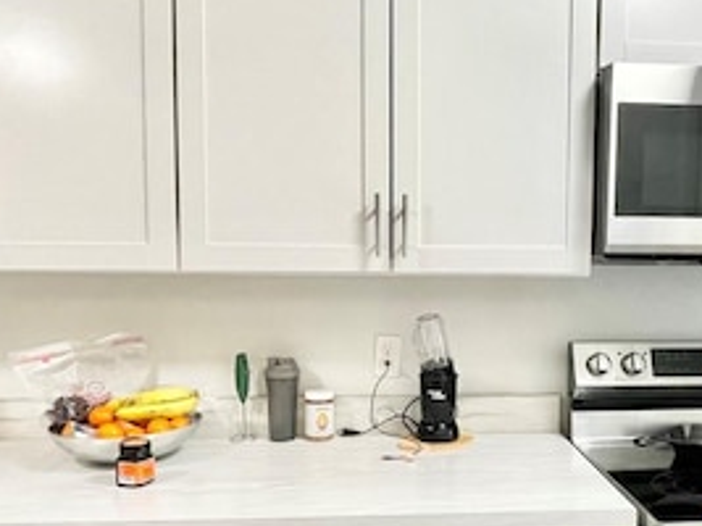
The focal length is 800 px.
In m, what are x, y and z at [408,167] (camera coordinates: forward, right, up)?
(1.78, 0.14, 0.21)

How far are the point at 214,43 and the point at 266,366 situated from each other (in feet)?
2.59

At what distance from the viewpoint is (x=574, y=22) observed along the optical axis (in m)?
1.74

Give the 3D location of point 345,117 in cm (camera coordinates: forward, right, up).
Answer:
(178, 0, 31)

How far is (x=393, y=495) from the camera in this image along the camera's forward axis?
5.05ft

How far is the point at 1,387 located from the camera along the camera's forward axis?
7.02 feet

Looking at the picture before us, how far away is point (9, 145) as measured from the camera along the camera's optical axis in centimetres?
182

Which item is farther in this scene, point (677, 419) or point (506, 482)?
point (677, 419)

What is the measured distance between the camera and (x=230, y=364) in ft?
6.95

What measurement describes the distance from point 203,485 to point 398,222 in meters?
0.68

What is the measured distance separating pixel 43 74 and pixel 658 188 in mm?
1325

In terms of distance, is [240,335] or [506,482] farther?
[240,335]

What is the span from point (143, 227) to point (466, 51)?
798 mm

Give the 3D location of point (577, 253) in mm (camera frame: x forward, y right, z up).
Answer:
(1770, 518, 20)

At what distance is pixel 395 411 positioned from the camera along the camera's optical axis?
2088 millimetres

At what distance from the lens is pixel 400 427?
2.06m

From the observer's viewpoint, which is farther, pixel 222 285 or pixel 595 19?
pixel 222 285

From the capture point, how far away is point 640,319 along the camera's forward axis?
6.81 feet

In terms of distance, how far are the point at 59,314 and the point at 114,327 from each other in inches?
5.4

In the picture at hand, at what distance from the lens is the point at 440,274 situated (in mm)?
1888

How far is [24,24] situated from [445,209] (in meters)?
0.95
